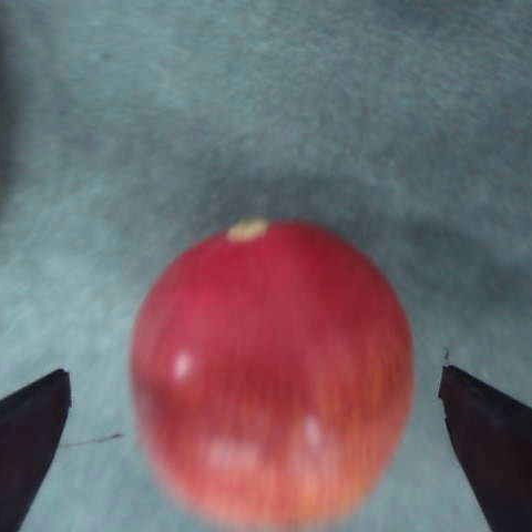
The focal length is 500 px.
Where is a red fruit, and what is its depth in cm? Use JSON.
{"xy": [272, 368], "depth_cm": 10.7}
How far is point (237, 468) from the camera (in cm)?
10.7
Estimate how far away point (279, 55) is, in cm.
16.8
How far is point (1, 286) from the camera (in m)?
0.197
